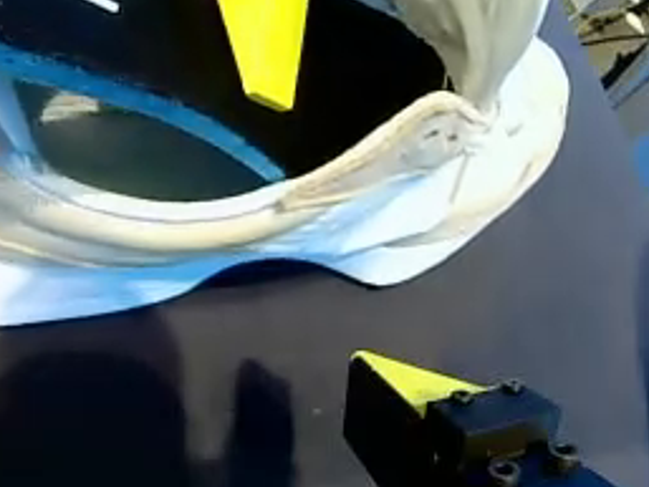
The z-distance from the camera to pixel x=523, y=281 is 27 centimeters.
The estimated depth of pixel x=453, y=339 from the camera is 24 centimeters.
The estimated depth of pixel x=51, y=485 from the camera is 15 centimeters.
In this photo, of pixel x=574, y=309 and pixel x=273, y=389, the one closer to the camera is pixel x=273, y=389.
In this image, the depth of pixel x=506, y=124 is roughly 20 centimeters.
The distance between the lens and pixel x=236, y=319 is 20 centimeters.
